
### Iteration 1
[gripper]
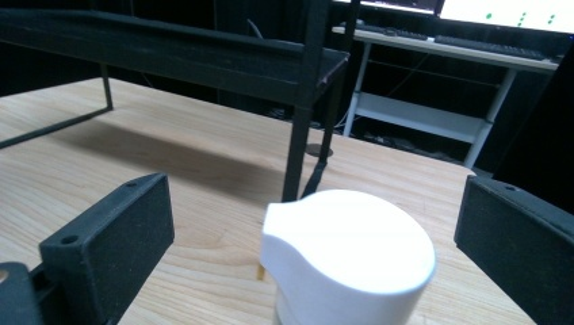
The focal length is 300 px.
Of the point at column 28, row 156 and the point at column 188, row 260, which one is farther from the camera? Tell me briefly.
The point at column 28, row 156.
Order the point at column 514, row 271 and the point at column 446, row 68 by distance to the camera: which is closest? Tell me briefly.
Looks like the point at column 514, row 271.
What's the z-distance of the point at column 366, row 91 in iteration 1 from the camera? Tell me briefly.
Around 1.63 m.
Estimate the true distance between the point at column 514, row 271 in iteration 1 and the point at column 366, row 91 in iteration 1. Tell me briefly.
Somewhere around 1.65 m.

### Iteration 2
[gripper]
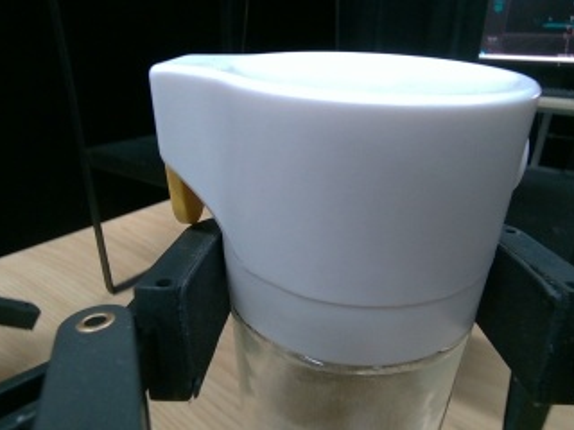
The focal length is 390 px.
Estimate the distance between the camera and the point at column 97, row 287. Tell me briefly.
0.36 m, roughly.
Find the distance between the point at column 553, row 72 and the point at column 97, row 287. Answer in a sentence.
My estimate is 1.68 m.
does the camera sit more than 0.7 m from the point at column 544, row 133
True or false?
True

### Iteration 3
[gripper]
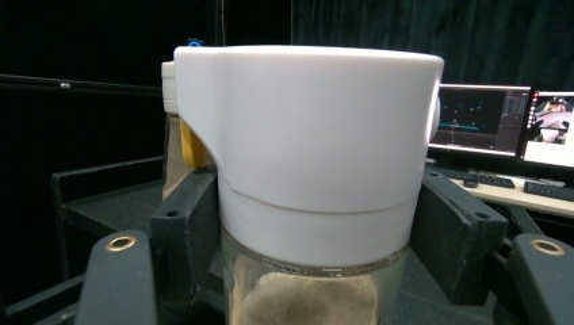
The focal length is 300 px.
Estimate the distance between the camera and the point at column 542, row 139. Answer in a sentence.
It's about 1.38 m away.
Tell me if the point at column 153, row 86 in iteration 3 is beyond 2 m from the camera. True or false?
False
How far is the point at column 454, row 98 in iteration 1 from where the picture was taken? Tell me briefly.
Looks like 1.48 m.
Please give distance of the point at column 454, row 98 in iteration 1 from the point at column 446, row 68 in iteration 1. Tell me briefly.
~0.16 m
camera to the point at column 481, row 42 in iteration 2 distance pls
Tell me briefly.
Maybe 1.48 m.
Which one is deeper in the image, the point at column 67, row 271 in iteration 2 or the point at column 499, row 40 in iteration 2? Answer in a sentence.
The point at column 499, row 40 in iteration 2 is the more distant one.
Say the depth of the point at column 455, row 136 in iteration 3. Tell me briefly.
1.52 m, roughly.
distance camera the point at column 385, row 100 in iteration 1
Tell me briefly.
Looks like 1.60 m.
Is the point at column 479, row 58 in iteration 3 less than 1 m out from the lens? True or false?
False
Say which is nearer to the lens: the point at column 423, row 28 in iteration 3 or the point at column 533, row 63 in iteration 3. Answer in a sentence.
The point at column 533, row 63 in iteration 3 is closer to the camera.
